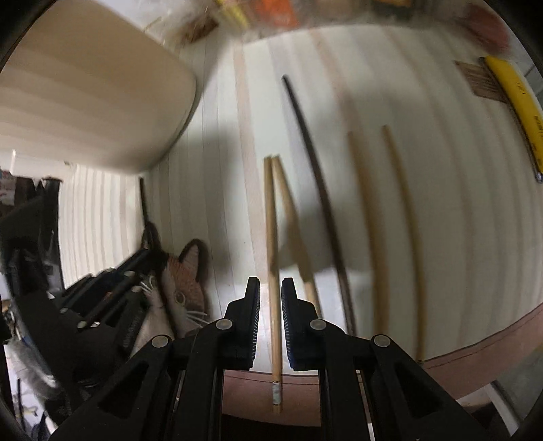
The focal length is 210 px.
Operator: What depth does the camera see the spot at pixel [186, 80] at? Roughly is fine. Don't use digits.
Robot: One hundred sixty-three millimetres.
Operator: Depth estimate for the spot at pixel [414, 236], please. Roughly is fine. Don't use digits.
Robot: One hundred eight millimetres.
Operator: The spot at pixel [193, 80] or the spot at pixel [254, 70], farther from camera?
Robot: The spot at pixel [193, 80].
